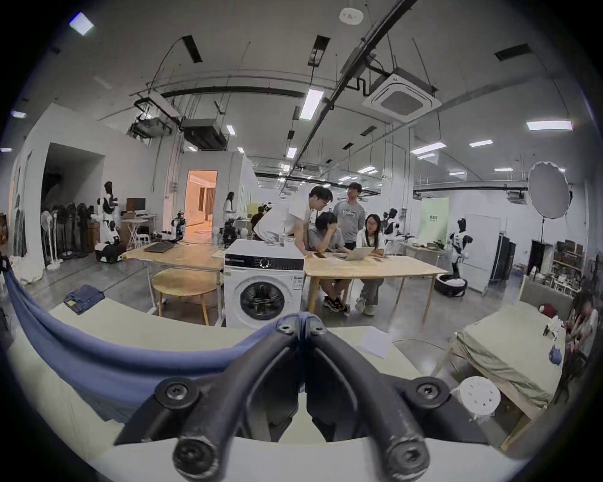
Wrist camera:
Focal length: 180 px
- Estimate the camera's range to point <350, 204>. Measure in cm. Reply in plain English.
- The depth of point <350, 204> is 245.5 cm.
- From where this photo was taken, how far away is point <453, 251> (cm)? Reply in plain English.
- Point <453, 251> sits 272.4 cm from the camera.
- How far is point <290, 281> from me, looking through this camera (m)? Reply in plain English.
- Along the camera's viewing axis, point <290, 281> is 1.277 m out.
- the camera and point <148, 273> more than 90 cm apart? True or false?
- True.
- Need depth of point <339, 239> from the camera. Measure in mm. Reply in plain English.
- Measured from the camera, point <339, 239> is 2157 mm away.
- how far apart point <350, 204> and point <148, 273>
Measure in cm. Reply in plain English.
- A string stretched from point <350, 204> to point <148, 273> would measure 262.5 cm.
